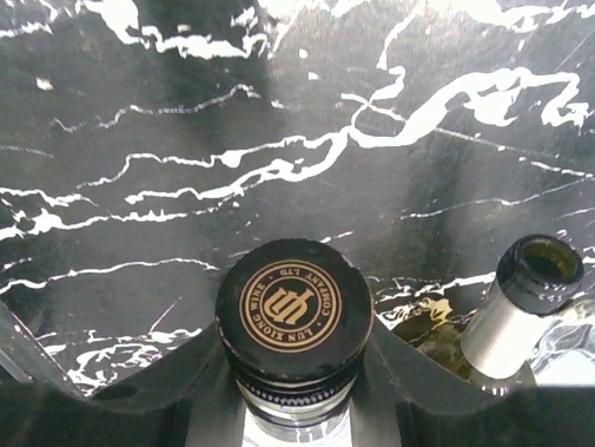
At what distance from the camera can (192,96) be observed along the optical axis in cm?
14.3

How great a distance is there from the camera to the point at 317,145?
0.167 metres

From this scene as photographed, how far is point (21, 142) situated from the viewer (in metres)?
0.141

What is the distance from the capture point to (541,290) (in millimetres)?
165

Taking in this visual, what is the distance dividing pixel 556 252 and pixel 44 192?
0.600ft

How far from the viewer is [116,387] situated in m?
0.076

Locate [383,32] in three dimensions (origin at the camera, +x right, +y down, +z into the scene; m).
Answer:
(0.026, -0.058, 0.142)

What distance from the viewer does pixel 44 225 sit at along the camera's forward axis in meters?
0.165

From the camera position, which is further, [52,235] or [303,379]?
[52,235]

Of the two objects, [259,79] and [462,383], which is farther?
[259,79]

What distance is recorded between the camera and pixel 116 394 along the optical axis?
0.070m

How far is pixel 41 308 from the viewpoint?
196 mm

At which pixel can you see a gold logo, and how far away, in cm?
(296, 304), 9.1 cm

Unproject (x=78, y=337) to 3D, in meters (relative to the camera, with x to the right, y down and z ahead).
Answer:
(-0.103, 0.054, 0.216)

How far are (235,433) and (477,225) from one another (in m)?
0.159

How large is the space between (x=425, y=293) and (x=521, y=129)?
0.346 ft

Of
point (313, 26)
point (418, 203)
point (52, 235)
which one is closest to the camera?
point (313, 26)

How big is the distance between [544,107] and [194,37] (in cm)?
13.2
